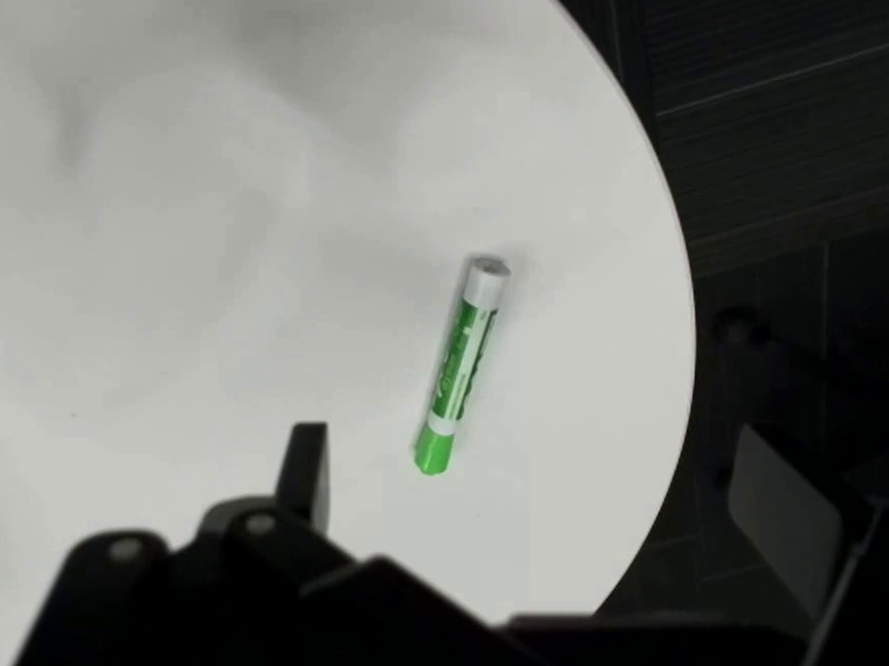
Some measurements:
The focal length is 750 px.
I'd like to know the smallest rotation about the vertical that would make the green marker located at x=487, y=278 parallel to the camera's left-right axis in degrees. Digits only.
73

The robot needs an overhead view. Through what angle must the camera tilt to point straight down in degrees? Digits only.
30

